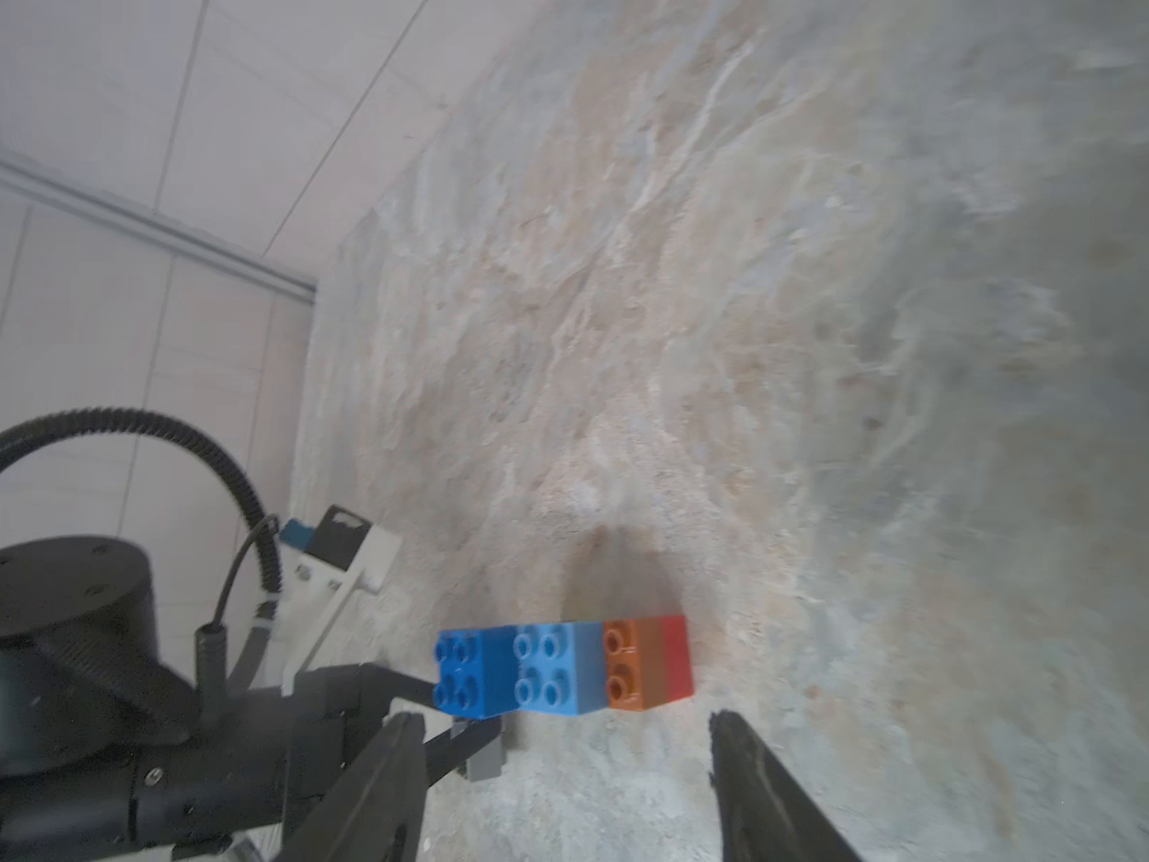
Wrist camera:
What's the grasp width for the light blue brick seen at column 562, row 666 (centimeters)? A rough figure will do. 4
Along the viewing direction, how far away is the light blue brick seen at column 562, row 666 (centimeters)? A rough figure will do. 19
